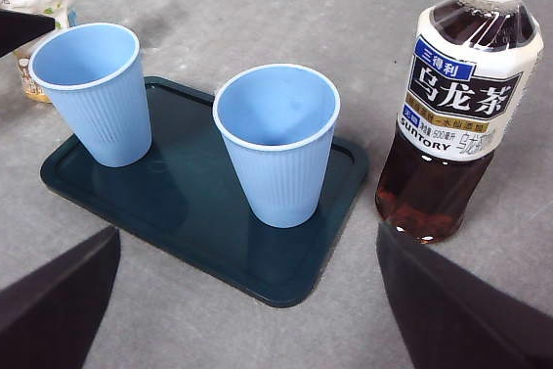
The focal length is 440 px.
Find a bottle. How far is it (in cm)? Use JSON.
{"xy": [478, 46], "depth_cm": 21.2}
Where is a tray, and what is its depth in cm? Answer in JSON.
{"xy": [178, 198], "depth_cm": 36.7}
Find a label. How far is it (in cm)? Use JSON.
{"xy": [465, 90], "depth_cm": 22.3}
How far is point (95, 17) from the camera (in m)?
0.575
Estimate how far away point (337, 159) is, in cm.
38.1
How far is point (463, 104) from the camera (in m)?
0.229
